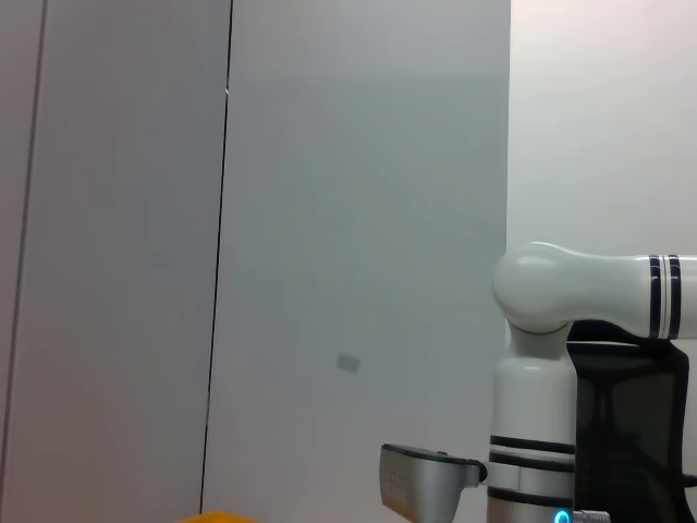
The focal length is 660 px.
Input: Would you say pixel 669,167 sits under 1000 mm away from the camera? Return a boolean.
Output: false
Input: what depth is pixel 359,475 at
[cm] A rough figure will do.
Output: 86 cm
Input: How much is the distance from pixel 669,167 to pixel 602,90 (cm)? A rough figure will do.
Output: 34 cm
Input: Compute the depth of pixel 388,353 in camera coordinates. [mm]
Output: 861 mm
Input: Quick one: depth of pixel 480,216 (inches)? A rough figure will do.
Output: 33 in
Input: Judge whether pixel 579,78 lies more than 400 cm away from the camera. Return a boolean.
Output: false
